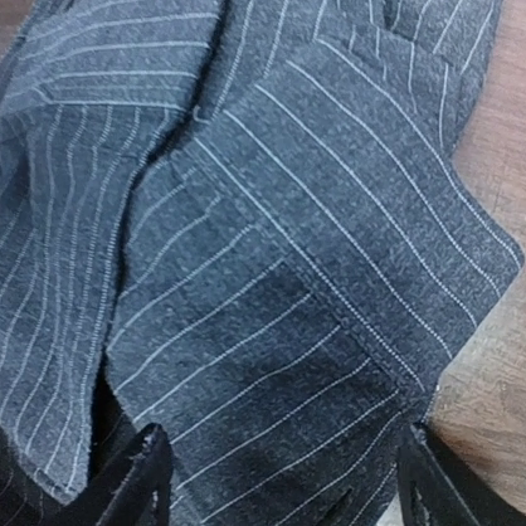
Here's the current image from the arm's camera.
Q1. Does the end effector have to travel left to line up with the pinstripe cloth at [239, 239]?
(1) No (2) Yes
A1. (2)

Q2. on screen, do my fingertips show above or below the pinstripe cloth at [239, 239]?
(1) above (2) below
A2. (2)

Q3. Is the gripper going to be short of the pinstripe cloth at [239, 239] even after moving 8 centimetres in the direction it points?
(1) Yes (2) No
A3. (2)

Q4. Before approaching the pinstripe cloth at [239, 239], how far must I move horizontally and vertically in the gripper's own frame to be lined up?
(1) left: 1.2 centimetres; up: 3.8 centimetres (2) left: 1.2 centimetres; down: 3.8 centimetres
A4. (1)

